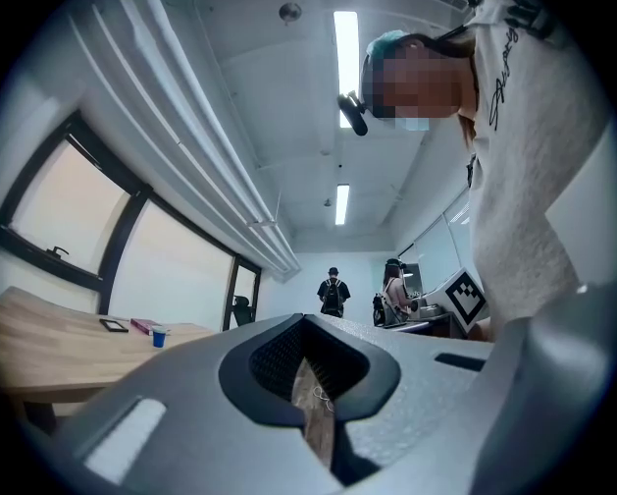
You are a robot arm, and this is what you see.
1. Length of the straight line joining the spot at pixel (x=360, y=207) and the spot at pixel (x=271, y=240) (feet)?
approx. 8.0 feet
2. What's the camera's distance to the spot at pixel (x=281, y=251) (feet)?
approx. 9.2 feet
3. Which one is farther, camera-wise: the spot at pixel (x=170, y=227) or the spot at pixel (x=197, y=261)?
the spot at pixel (x=197, y=261)
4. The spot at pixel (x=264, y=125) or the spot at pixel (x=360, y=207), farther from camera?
the spot at pixel (x=360, y=207)
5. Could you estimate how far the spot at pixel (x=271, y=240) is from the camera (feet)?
approx. 7.6 feet
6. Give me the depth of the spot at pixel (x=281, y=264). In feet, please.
approx. 11.8 feet
